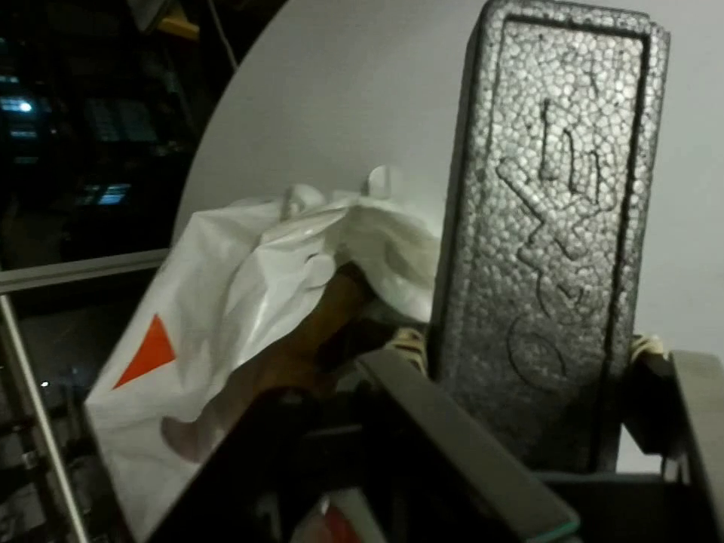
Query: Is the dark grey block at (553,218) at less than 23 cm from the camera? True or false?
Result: True
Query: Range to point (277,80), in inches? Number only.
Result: 16.5
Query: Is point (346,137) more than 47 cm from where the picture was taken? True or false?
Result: False
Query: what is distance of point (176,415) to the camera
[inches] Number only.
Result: 11.0
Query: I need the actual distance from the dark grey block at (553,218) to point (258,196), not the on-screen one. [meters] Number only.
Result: 0.357
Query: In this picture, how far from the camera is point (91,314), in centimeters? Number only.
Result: 191.6
